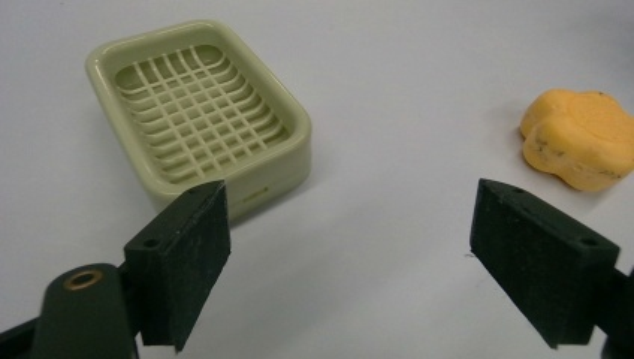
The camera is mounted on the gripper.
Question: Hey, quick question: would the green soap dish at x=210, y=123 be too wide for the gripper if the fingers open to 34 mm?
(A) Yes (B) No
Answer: (A) Yes

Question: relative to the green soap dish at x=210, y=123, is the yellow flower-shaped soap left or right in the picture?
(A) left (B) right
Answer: (B) right

